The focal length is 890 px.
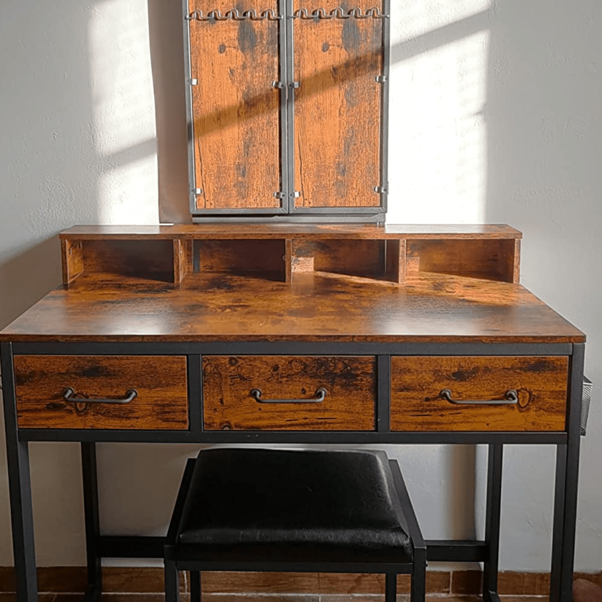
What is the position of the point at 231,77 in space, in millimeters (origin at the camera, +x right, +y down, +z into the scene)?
(-175, -563, 2233)

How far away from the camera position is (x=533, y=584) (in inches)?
99.9

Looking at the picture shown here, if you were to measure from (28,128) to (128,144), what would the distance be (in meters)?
0.26

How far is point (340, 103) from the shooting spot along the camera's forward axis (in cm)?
224

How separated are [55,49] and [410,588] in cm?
177

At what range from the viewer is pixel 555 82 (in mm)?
2264

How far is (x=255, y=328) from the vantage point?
1745 millimetres

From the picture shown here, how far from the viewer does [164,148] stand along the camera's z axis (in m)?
2.31

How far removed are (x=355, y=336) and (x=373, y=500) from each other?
0.43m

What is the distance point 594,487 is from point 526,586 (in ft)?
1.12

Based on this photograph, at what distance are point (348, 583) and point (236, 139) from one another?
1.27m

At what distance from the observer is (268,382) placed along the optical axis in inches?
68.4

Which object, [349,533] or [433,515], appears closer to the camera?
[349,533]

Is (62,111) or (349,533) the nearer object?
(349,533)

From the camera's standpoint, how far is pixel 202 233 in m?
2.15

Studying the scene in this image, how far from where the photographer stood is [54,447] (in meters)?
2.49

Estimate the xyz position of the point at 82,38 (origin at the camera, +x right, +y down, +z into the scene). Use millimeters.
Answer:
(-557, -671, 2254)

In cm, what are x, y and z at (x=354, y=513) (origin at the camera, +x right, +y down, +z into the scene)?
(11, 45, 187)

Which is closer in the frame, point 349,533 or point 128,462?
point 349,533

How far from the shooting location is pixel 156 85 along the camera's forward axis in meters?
2.28

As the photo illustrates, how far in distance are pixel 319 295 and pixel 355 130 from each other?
1.58 feet
